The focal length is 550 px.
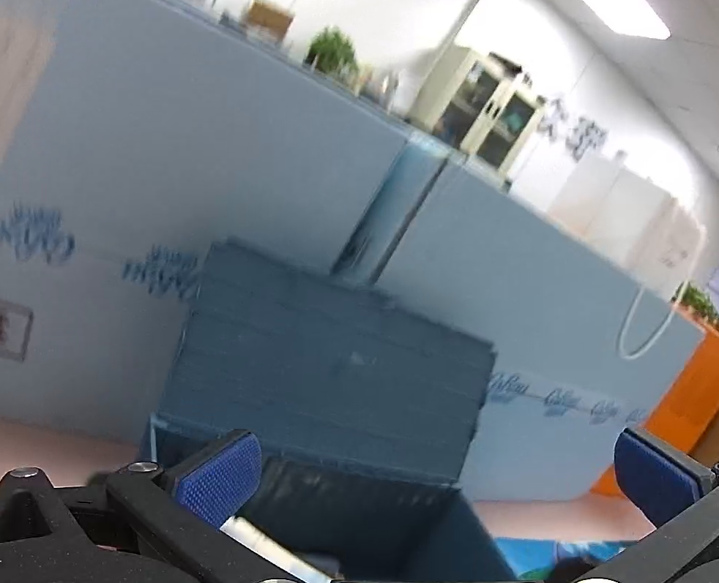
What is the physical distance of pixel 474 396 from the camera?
1.151 ft

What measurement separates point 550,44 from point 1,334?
180.22 inches

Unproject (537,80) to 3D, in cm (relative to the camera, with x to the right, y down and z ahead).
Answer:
(141.5, -175.2, 408.0)

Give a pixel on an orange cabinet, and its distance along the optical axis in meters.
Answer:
(695, 404), 0.667 meters

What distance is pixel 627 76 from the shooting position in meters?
4.248

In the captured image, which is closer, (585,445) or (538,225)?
(538,225)

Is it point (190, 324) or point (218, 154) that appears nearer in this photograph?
point (190, 324)

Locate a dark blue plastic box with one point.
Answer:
[358,499]

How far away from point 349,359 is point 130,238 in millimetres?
142

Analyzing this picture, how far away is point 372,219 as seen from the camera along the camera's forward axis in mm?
346

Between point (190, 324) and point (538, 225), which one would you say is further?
point (538, 225)

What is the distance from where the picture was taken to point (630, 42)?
3.522 m

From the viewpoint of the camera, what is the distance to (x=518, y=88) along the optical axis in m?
3.739

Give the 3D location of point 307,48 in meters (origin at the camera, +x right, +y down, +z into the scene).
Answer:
(-0.405, -1.683, 3.547)

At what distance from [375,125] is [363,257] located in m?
0.083

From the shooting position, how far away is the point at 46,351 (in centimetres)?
29.7

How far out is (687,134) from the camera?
177.66 inches

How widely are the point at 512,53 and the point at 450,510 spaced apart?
14.019 feet

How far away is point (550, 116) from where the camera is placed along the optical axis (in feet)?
13.961

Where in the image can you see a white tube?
[270,550]
